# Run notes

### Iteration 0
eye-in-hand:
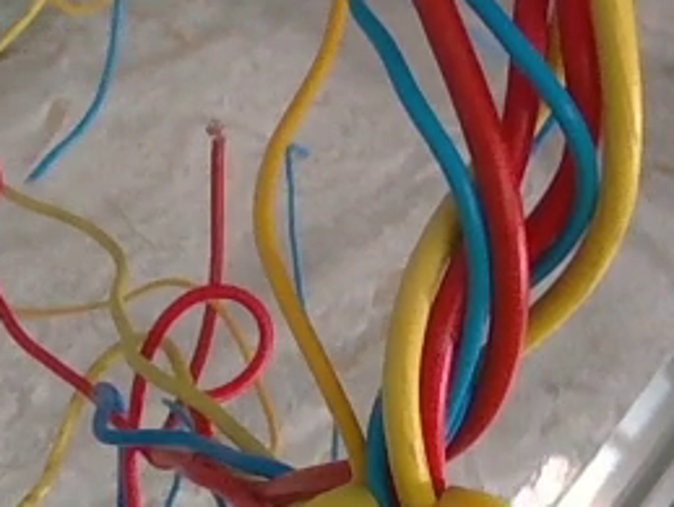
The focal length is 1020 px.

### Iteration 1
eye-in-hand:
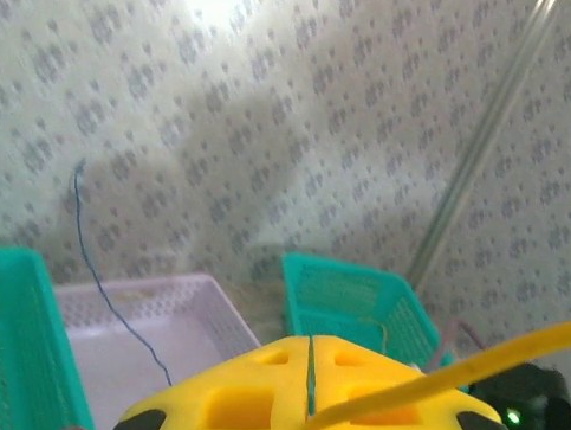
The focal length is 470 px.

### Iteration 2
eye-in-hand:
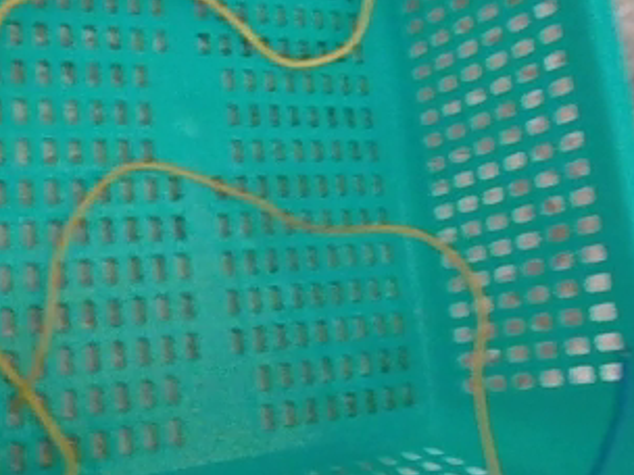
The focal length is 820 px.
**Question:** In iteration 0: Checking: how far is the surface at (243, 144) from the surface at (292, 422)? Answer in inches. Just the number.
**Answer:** 4

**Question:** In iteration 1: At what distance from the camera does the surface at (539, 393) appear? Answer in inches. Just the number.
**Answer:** 14

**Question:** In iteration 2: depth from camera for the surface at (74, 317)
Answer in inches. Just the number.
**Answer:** 11

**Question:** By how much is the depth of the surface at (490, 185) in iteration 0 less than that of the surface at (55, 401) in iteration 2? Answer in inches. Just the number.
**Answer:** 8

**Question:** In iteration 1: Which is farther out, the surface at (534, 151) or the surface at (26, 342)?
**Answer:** surface at (534, 151)

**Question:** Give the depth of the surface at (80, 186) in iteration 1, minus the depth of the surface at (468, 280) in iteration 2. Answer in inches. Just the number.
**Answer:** 14

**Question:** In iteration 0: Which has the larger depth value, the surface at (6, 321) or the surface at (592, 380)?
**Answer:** surface at (592, 380)

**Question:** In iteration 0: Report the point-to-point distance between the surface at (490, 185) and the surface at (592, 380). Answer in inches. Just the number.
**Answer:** 11

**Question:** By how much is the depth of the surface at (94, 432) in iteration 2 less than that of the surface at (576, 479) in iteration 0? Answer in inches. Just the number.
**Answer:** 2

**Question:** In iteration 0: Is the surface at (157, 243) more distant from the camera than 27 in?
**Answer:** no

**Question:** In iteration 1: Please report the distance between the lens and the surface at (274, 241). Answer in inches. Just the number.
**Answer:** 36

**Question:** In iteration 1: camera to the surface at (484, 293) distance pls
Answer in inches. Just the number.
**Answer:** 39

